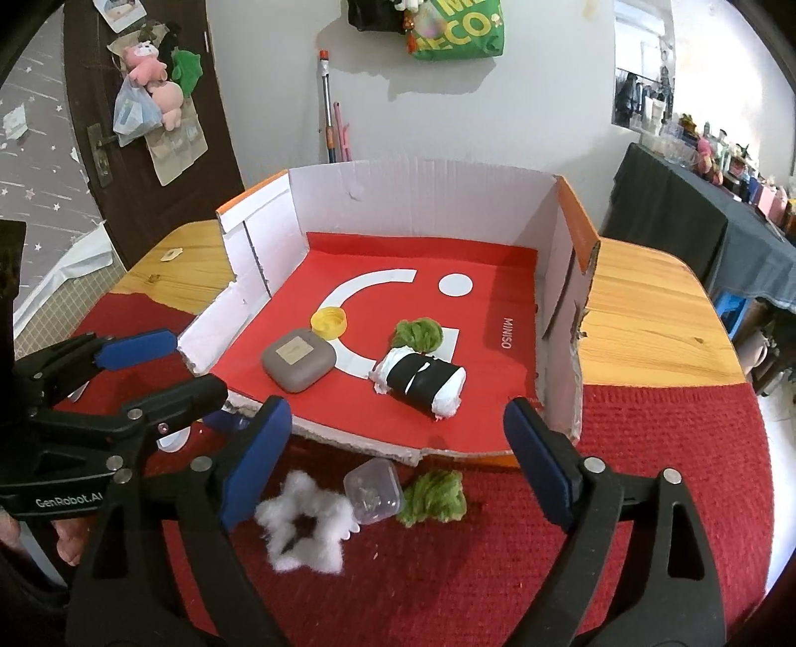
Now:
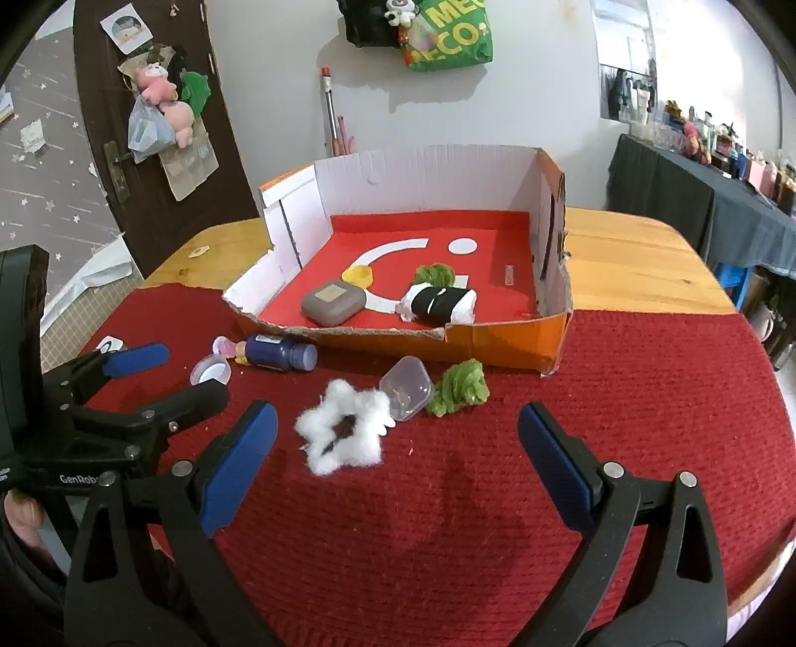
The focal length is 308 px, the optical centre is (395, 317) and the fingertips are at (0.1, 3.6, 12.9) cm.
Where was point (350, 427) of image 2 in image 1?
[310, 529]
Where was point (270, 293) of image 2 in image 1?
[232, 331]
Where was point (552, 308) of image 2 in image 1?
[554, 404]
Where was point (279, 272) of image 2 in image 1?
[243, 305]
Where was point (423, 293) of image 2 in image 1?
[402, 364]
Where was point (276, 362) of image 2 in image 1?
[232, 434]
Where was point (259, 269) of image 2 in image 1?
[219, 307]
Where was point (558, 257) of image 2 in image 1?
[571, 337]
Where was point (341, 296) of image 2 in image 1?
[305, 357]
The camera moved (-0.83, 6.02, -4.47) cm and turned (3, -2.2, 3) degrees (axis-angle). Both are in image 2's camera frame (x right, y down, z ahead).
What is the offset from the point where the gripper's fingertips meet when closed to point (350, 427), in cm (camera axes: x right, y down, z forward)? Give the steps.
Match in image 1: (310, 529)
Lens distortion: too large to triangulate
Depth by eye: about 18.0 cm
Right of the camera: about -2.8 cm
Down from the camera: about 6.8 cm
From the fingertips = (right, down, depth) - fingertips = (-2.8, 6.8, 18.0) - (0.1, 3.6, 12.9) = (-2.9, 3.2, 5.1) cm
Between the fingers? no
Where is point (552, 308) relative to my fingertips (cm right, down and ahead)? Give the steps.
Match in image 1: (554, 404)
Lens distortion: too large to triangulate
Depth by eye: about 21.1 cm
Right of the camera: about 11.8 cm
Down from the camera: about -0.7 cm
From the fingertips = (right, down, depth) - fingertips = (11.8, -0.7, 21.1) - (0.1, 3.6, 12.9) = (11.7, -4.3, 8.2) cm
Between the fingers? no
